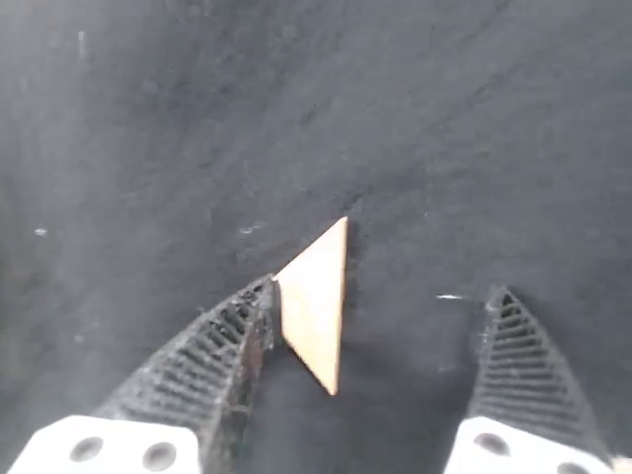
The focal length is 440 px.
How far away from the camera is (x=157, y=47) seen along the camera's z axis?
0.406 ft

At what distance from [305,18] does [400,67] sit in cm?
2.9

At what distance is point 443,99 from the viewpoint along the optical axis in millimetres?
119

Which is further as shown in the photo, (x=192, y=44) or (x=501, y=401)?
(x=192, y=44)

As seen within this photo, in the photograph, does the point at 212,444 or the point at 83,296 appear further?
the point at 83,296

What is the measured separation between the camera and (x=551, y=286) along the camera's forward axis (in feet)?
0.39

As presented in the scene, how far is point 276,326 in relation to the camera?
12.3cm

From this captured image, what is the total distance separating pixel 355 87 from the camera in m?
0.12

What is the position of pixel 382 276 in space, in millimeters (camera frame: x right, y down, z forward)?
(15, 11, 123)

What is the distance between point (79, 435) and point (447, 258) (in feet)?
0.30

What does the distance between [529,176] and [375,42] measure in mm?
54

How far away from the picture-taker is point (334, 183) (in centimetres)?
12.2

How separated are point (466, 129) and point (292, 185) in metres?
0.05

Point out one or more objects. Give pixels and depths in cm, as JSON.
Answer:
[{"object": "worktop", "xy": [149, 118], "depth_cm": 12.5}]

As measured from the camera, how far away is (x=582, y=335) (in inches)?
4.66

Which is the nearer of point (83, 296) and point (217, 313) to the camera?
point (217, 313)

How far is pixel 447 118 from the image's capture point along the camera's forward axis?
11.9 cm

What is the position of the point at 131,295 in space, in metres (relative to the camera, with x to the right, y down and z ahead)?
(-0.056, 0.017, 0.127)
